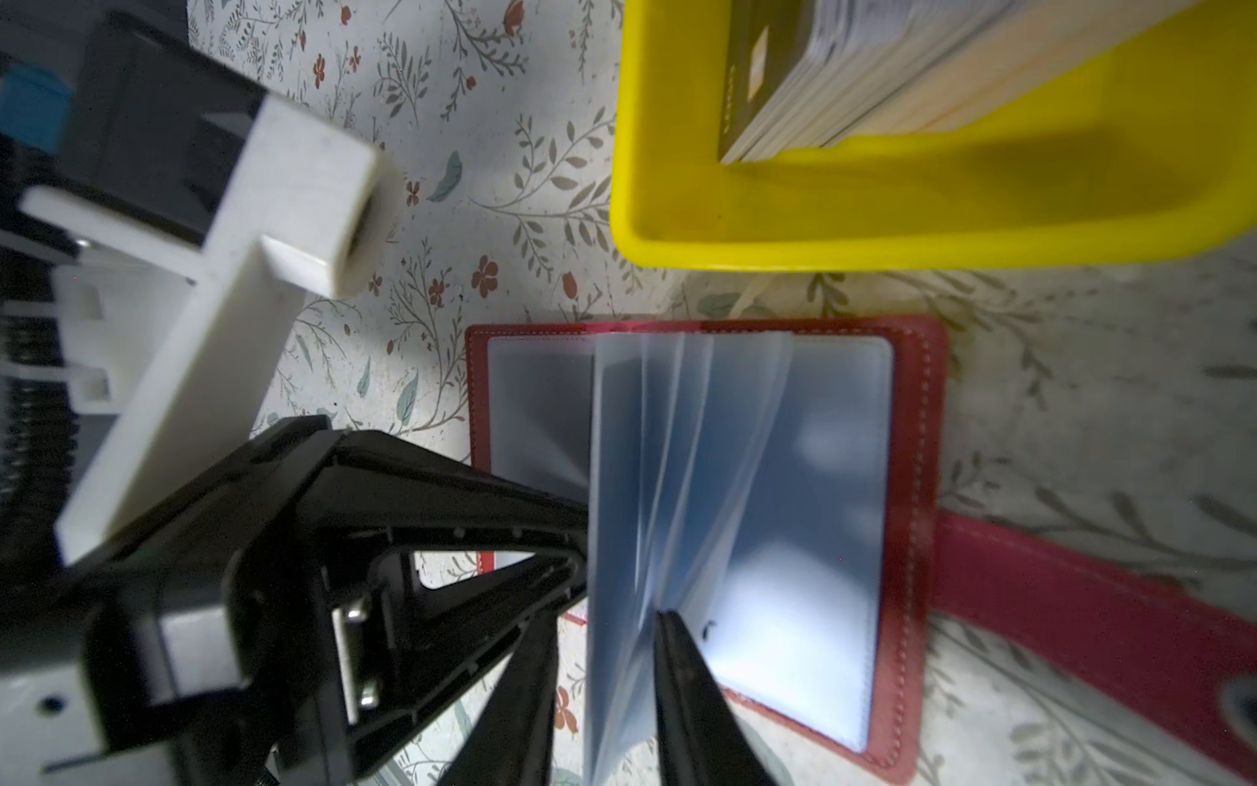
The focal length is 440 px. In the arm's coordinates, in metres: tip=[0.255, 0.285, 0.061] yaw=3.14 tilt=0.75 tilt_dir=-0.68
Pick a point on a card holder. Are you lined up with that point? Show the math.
Card holder: pixel (912, 477)
Going straight down, the gripper lands at: (612, 637)
Error right in the picture ≈ 0.052 m
Error up in the picture ≈ 0.031 m
Picture right, in the arm's axes = (cos(yaw), sin(yaw)) = (cos(3.14), sin(3.14)) = (-1.000, 0.002)
Picture up, in the arm's axes = (-sin(yaw), cos(yaw)) = (-0.002, -1.000)
Move = error right * picture right + error up * picture up = 0.052 * (-1.000, 0.002) + 0.031 * (-0.002, -1.000) = (-0.052, -0.031) m
Target = tip + move = (0.255, 0.285) + (-0.052, -0.031) = (0.203, 0.254) m
Distance to move = sqrt((-0.052)^2 + (-0.031)^2) = 0.061 m
Lined up (within 0.02 m)? 0.061 >= 0.02, so no
